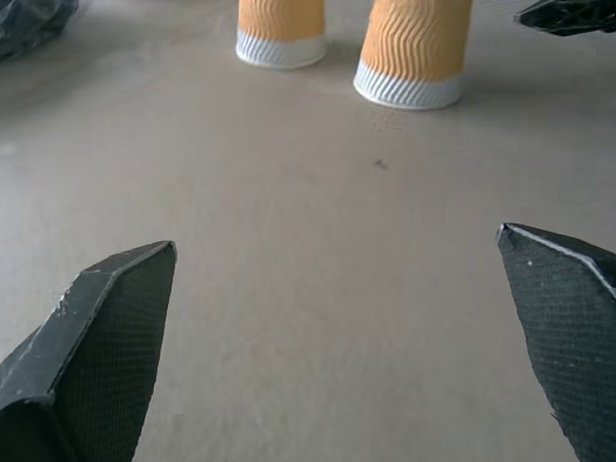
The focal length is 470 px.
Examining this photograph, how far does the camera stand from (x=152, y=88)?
30.4 cm

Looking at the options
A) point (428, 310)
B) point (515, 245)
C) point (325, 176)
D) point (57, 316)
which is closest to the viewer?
point (57, 316)

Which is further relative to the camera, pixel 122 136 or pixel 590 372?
pixel 122 136

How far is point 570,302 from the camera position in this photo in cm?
7.5

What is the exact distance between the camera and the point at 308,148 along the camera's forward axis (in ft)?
0.86

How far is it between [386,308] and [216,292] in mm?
66

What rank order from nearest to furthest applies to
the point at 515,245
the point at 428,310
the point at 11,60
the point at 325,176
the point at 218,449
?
the point at 515,245
the point at 218,449
the point at 428,310
the point at 325,176
the point at 11,60

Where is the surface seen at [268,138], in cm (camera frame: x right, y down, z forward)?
(-2.3, -5.4, 26.7)

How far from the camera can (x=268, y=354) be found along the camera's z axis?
0.535 ft

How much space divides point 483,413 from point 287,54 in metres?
0.27

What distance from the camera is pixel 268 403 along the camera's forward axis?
0.491 feet

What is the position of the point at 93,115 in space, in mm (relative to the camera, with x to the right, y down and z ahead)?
(-130, -70, 277)

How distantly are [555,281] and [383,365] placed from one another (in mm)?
92

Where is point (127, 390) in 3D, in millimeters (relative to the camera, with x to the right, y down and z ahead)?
(-29, 26, 73)

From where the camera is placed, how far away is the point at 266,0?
0.31 meters

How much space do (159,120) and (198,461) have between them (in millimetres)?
202

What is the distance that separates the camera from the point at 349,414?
0.486 feet

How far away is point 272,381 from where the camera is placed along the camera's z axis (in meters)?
0.15

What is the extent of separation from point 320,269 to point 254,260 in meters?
0.03

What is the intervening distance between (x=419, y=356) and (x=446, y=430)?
2.7 centimetres

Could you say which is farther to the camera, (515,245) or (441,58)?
(441,58)

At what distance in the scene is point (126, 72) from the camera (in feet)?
1.06

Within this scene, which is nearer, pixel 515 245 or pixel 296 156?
pixel 515 245
